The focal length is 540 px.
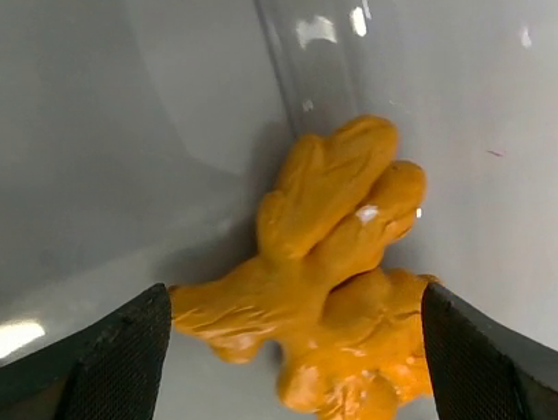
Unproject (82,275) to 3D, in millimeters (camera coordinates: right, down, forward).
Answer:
(-59, 19, 162)

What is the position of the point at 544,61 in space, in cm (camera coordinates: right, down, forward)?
(11.7, -6.6, 23.2)

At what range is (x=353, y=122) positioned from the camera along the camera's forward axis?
0.591 feet

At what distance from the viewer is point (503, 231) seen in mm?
254

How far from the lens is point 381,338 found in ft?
0.60

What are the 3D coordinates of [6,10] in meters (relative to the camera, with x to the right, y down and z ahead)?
(-0.067, -0.049, 0.135)

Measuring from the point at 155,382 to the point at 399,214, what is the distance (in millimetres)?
97

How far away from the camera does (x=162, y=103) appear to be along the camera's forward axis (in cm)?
16.0

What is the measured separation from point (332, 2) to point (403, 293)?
10.2cm

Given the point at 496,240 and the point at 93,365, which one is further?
the point at 496,240

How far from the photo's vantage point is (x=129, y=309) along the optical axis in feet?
0.41

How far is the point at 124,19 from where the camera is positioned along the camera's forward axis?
149 millimetres

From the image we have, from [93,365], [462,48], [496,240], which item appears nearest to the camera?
[93,365]

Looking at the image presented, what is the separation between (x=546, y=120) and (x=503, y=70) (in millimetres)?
42

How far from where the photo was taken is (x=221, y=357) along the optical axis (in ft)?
0.58

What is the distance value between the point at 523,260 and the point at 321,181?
0.15 m

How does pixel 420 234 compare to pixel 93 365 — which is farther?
pixel 420 234

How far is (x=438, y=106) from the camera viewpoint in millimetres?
210

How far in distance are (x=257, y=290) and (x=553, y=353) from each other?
94mm

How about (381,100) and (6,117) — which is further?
(381,100)

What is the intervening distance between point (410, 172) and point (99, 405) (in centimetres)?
12.8

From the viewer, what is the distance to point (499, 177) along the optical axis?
9.49 inches

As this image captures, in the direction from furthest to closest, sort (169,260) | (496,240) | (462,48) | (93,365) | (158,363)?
(496,240), (462,48), (169,260), (158,363), (93,365)
